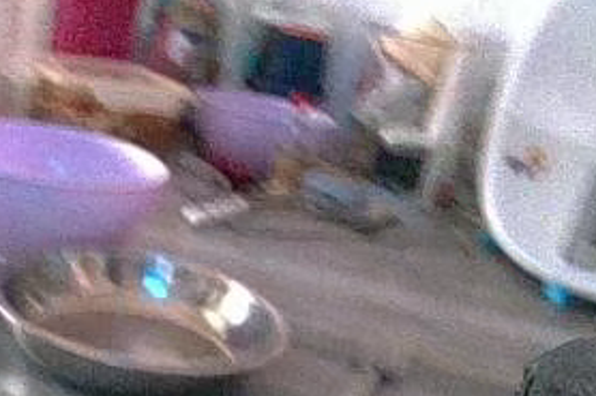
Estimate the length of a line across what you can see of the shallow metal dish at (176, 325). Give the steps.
Physical size ≈ 12.6 cm
Endpoints: (6, 318), (286, 330)
Apparent size = √((286 − 6)² + (330 − 318)²) = 280 px
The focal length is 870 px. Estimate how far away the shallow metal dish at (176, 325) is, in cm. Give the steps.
Depth = focal length × physical size ÷ apparent size = 870 × 12.6 ÷ 280 = 39.1 cm
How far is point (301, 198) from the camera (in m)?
0.743
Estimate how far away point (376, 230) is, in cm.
70.8
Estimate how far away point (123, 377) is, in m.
0.364
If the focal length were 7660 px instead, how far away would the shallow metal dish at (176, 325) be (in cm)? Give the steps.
Depth = focal length × physical size ÷ apparent size = 7660 × 12.6 ÷ 280 = 344.7 cm
